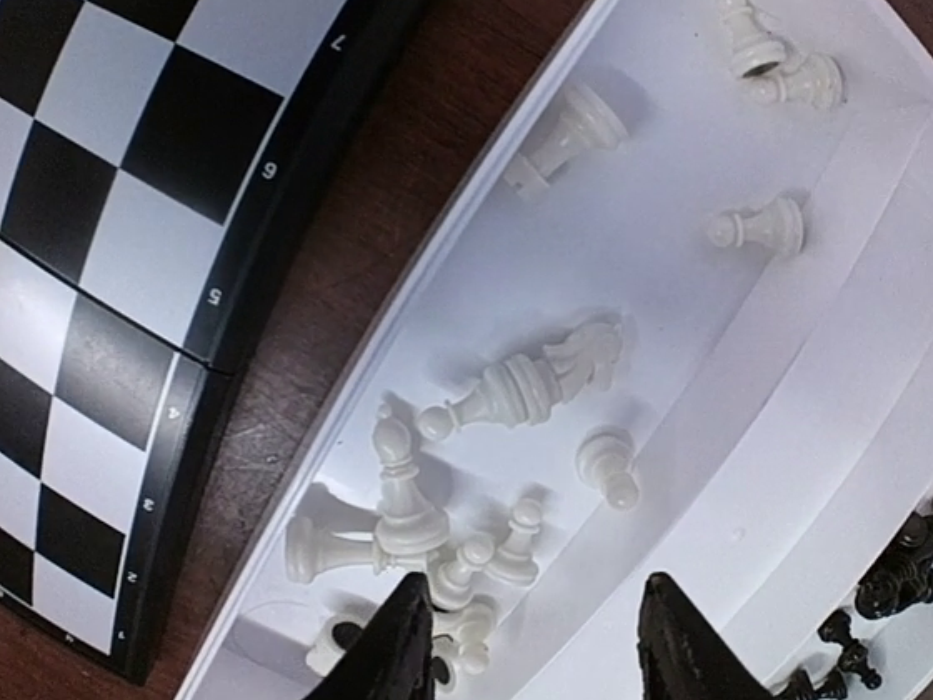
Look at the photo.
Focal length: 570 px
Operator: Find the true width of the white pawn at (607, 455). Measure in m. Answer in a sentence.
Robot: My estimate is 0.014 meters.
Operator: Estimate the true distance between the white pawn at (607, 455) and the white rectangular tray at (798, 397). Measure in m. Tell me briefly.
Robot: Estimated: 0.066 meters.
Operator: How far does the camera sit from the white rectangular tray at (798, 397) in m? Tell me briefly.
Robot: Around 0.160 meters.
Operator: Find the depth of the white pawn at (607, 455). Measure in m. Tell me briefly.
Robot: Depth: 0.145 meters.
